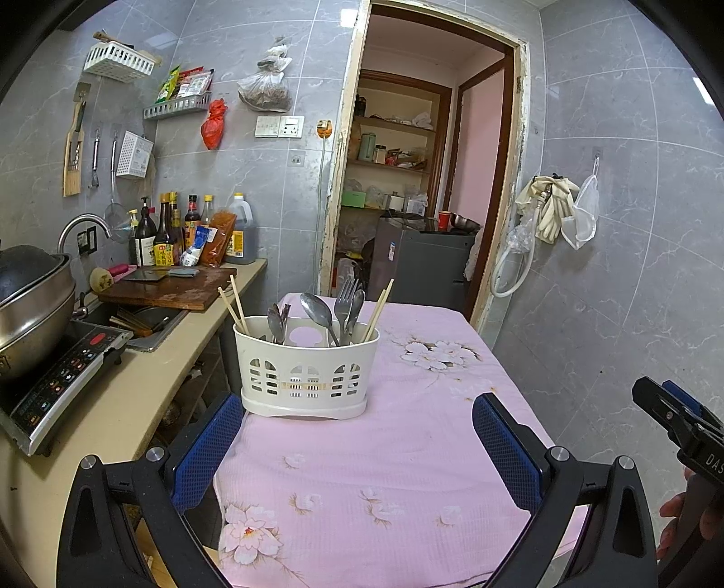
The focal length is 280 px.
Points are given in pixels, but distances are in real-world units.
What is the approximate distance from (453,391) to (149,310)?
2.321 ft

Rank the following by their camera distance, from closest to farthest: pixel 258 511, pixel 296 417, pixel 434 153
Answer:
pixel 258 511 < pixel 296 417 < pixel 434 153

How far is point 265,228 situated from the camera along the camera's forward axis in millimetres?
951

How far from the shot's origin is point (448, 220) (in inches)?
58.35

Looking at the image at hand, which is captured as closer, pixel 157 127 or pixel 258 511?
pixel 258 511

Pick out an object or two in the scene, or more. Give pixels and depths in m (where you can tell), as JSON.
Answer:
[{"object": "metal pot", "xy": [32, 299]}, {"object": "beige counter", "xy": [136, 389], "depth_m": 0.326}, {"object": "grey cabinet", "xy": [421, 267], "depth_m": 1.448}, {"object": "fork", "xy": [345, 294]}, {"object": "white utensil caddy", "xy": [308, 367], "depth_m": 0.328}, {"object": "curved tap", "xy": [81, 217]}]

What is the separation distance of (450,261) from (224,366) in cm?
127.4

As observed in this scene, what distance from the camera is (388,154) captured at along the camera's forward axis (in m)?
2.003

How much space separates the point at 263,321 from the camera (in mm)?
364

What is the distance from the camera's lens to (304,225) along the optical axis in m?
0.967

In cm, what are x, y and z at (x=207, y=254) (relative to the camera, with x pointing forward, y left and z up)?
(82.4, 50.6, 20.2)

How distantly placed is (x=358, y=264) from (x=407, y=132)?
1243 millimetres

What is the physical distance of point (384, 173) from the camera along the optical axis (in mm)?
2119

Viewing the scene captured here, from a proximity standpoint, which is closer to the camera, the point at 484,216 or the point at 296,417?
the point at 296,417

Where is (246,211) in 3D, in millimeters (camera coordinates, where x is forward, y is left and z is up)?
(854, 380, 351)

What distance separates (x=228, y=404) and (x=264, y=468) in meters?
0.240

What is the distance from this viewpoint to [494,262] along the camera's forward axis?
109.0cm

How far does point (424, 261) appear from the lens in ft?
4.702
